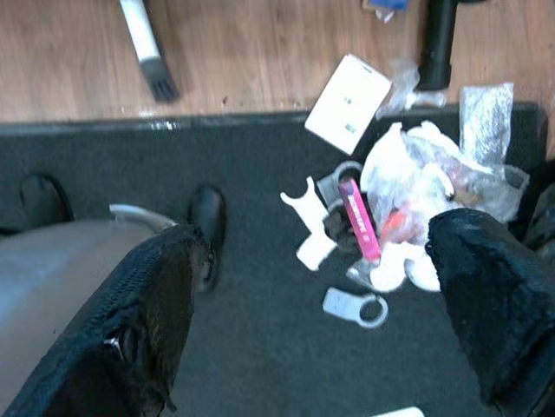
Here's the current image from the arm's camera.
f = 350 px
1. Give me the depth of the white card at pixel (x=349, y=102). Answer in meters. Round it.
About 0.63 meters.
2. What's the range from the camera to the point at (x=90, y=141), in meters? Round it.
About 0.65 meters.
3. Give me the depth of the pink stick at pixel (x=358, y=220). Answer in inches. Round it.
About 24 inches.
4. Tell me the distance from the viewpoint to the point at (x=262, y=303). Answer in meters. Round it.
About 0.71 meters.
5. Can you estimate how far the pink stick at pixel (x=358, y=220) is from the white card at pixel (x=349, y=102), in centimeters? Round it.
About 21 centimeters.
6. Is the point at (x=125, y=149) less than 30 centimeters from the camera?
No.
